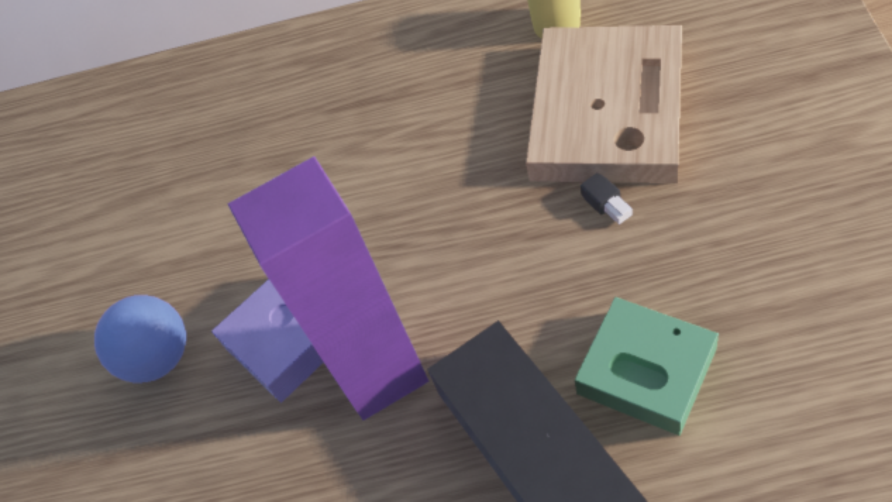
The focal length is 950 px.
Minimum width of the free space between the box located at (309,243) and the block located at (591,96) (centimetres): 14
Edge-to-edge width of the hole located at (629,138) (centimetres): 2
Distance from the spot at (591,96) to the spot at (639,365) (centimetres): 21
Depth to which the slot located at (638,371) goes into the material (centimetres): 1
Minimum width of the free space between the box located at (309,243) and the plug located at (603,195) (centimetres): 16
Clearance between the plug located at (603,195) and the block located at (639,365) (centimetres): 6
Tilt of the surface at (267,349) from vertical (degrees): 90
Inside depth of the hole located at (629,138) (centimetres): 2
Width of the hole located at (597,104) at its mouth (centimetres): 1
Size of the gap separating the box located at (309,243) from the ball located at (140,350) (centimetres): 10
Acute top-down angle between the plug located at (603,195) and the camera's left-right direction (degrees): 54
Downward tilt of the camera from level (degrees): 56
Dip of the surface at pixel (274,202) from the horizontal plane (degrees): 0
